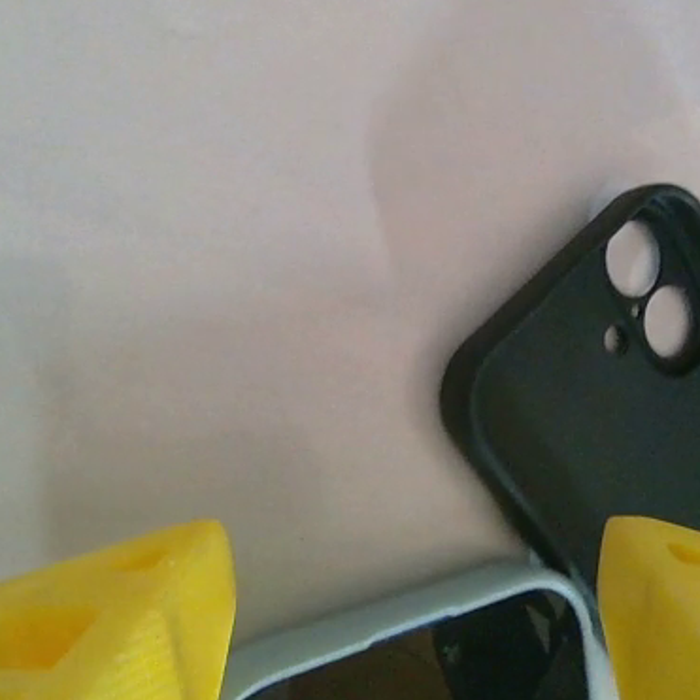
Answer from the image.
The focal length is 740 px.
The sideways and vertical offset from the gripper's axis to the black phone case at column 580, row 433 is 0.034 m to the right and 0.021 m down.
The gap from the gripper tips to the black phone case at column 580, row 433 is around 0.066 m.
